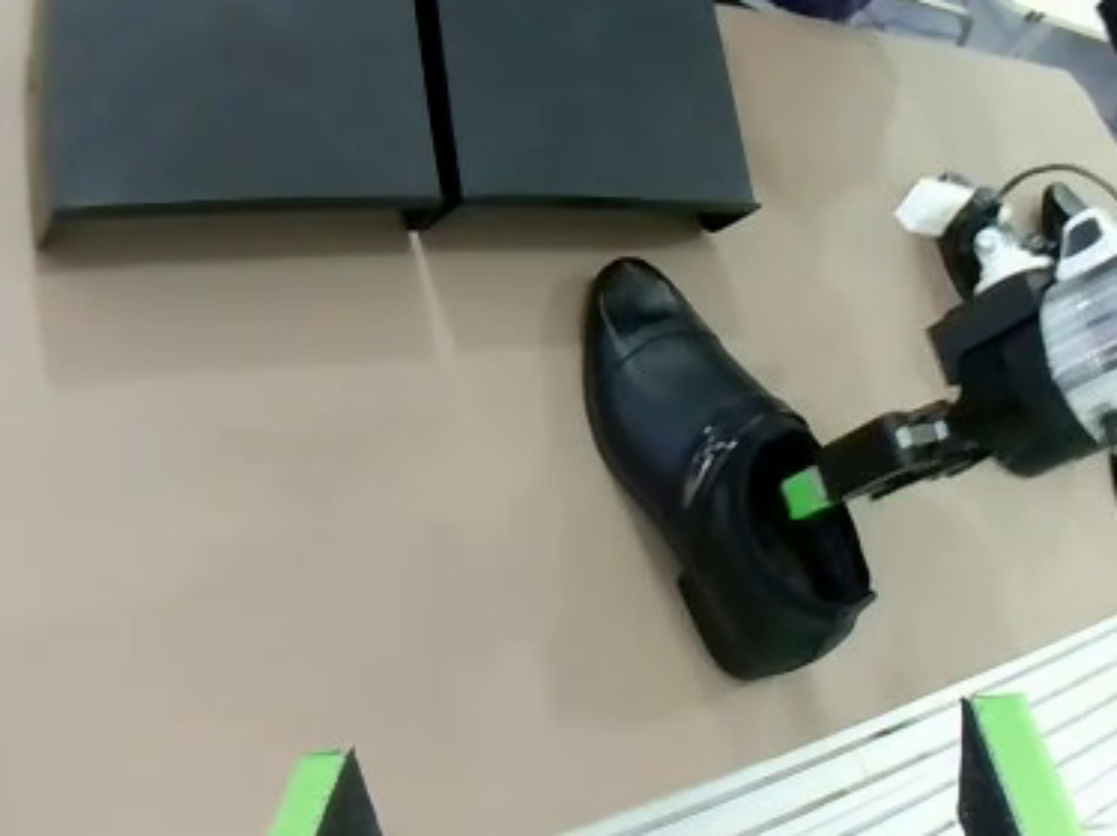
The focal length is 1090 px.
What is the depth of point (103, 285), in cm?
52.6
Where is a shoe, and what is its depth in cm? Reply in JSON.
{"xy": [700, 446], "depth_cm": 58.6}
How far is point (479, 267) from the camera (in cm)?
65.2
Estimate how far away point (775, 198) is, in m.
0.815
